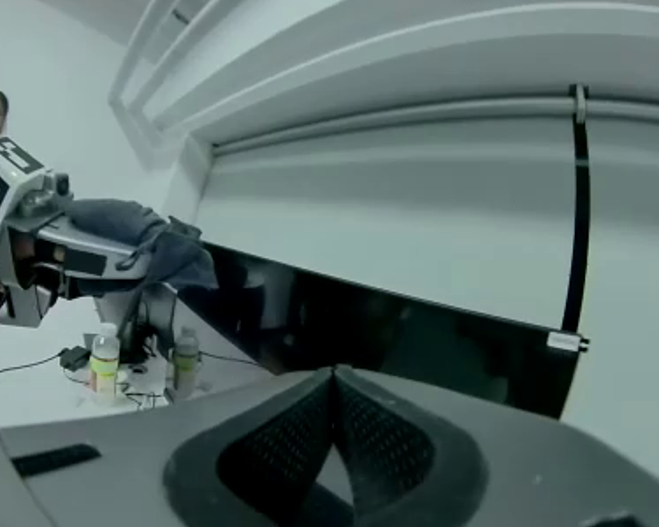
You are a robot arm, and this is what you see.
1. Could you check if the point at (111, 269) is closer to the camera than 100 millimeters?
nope
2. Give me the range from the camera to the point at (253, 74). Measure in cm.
98.6 centimeters
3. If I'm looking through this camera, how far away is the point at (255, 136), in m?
1.198 meters
